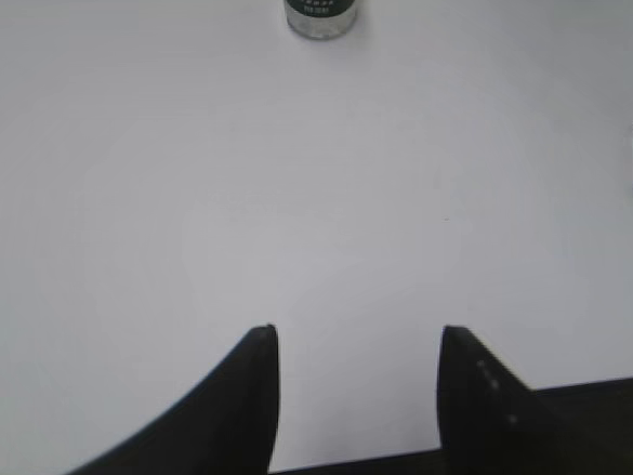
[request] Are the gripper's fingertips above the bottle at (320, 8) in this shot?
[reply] No.
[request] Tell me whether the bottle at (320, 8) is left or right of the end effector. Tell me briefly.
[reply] Measured against the claw, the bottle at (320, 8) lies left.
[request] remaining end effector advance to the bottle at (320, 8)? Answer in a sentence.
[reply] Depth-wise, along the approach, the bottle at (320, 8) lies in front of the fingers by 333 millimeters.
